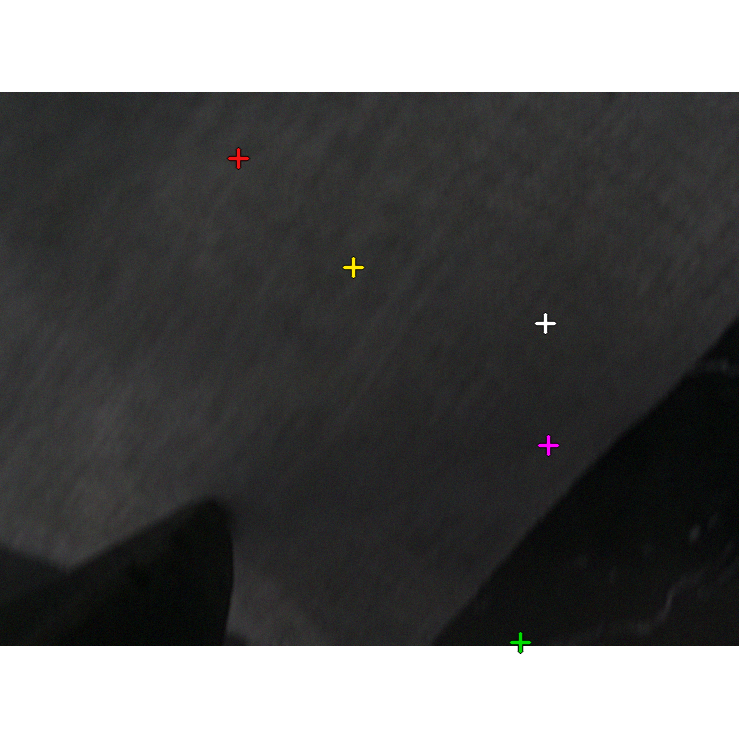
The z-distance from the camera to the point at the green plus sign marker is 161 millimetres.
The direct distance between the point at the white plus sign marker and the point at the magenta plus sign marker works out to 21 millimetres.
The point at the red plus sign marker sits 118 millimetres from the camera.
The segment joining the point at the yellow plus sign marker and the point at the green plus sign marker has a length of 73 millimetres.
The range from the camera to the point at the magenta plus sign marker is 142 millimetres.
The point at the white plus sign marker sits 130 millimetres from the camera.
